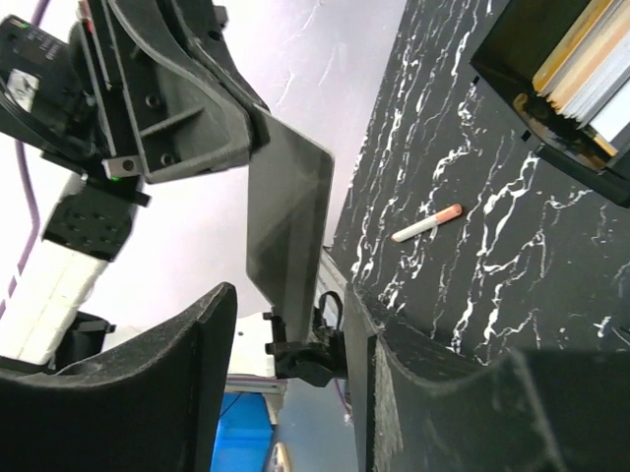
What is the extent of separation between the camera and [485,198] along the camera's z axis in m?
0.433

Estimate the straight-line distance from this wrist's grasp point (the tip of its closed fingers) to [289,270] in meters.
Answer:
0.020

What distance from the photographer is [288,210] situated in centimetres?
16.0

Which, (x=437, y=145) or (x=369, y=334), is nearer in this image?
(x=369, y=334)

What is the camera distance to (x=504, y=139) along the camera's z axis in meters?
0.426

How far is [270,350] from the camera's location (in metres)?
0.484

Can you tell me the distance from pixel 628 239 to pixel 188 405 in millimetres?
320

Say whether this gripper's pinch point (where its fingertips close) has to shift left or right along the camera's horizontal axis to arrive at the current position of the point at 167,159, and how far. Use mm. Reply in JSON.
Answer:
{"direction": "left", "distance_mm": 64}

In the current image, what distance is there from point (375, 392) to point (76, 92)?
0.865 feet

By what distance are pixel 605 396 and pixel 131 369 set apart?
6.9cm

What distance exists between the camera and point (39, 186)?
2.139 ft

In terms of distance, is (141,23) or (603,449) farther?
(141,23)

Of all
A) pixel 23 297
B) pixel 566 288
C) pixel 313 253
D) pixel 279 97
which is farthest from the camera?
pixel 279 97

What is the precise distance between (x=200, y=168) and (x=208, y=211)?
1.918 ft

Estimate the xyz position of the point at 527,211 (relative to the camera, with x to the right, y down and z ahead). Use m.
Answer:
(0.189, -0.022, 0.382)

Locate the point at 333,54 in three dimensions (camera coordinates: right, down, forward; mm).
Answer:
(30, -310, 730)

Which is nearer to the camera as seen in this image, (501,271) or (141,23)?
(141,23)

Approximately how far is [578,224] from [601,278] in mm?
47

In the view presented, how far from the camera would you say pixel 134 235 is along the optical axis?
0.747 m

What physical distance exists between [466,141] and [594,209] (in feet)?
0.607

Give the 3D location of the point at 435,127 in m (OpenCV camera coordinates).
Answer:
(0.153, -0.138, 0.545)

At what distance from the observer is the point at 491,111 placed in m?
0.450

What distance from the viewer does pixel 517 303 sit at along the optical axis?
371 millimetres

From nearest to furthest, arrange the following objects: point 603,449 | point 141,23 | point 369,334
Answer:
point 603,449 < point 369,334 < point 141,23

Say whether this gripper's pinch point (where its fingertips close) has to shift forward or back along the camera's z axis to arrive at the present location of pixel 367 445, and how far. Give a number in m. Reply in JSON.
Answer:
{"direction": "back", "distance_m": 0.049}

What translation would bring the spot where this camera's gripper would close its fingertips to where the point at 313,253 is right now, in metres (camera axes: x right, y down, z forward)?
(0.009, -0.013, 0.009)

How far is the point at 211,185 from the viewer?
75.2cm
